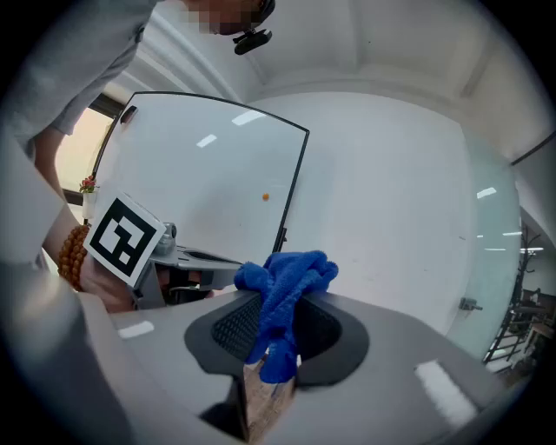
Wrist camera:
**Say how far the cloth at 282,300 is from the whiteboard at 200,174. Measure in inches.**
roughly 25.9 inches

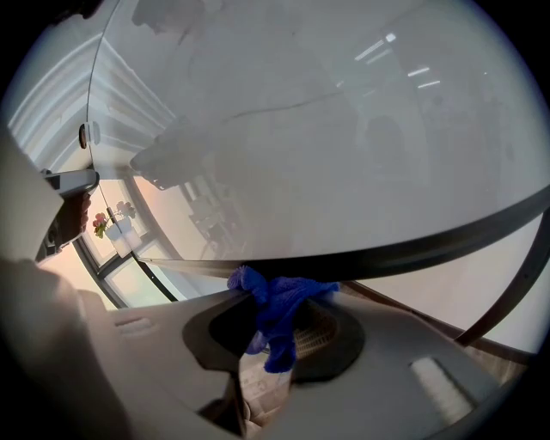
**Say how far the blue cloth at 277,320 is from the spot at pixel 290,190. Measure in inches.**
roughly 3.0 inches

